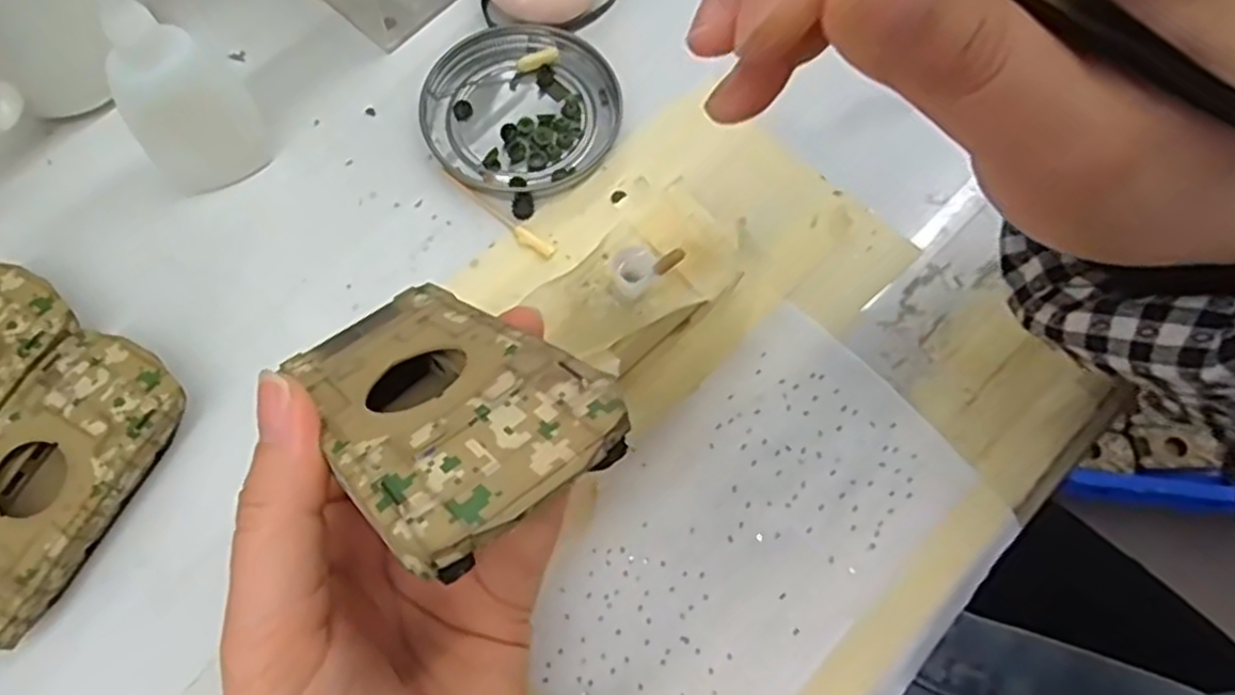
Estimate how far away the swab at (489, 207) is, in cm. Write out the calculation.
Edges: (445, 175), (555, 253)
Actual span ≈ 5.3 cm
Apparent span = √((555 − 445)² + (253 − 175)²) = 135 px
Focal length ≈ 780 px
Depth = focal length × actual span ÷ apparent span = 780 × 5.3 ÷ 135 = 30.6 cm
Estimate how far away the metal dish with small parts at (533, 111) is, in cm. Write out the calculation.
Edges: (417, 111), (622, 111)
Actual span ≈ 8.3 cm
Apparent span = 622 − 417 = 205 px
Depth = focal length × actual span ÷ apparent span = 780 × 8.3 ÷ 205 = 31.6 cm
